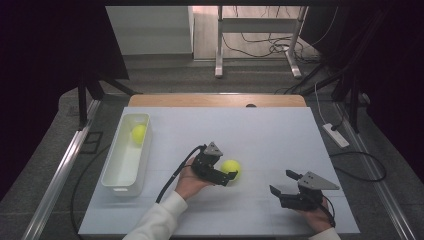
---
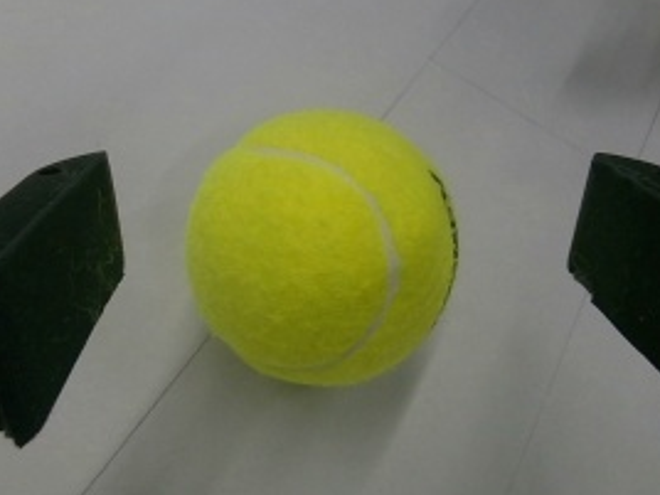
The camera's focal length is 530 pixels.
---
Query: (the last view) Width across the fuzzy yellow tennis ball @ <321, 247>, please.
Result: 5.9 centimeters.
